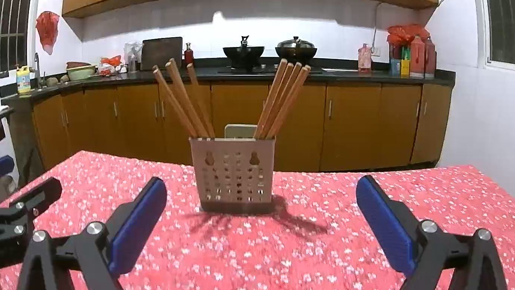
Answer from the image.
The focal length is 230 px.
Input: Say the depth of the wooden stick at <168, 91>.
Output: about 29 centimeters
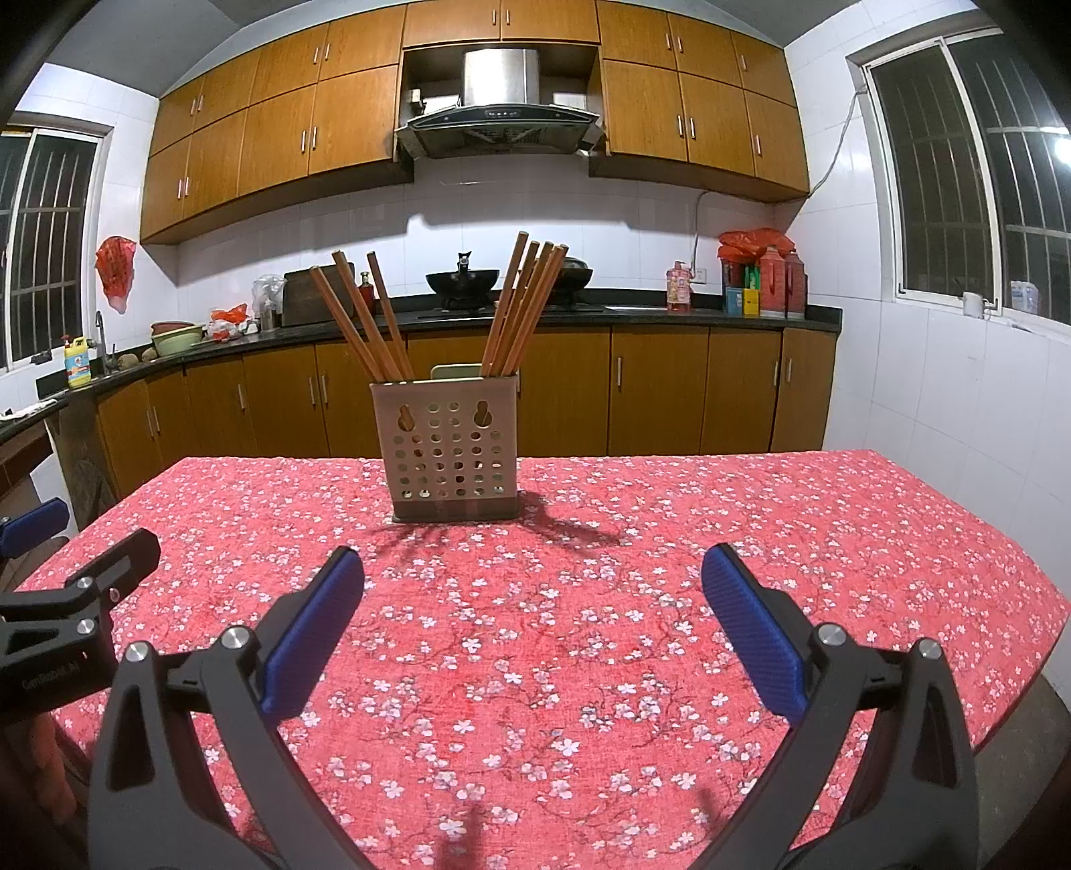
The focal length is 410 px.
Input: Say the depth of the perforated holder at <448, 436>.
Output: about 37 centimeters
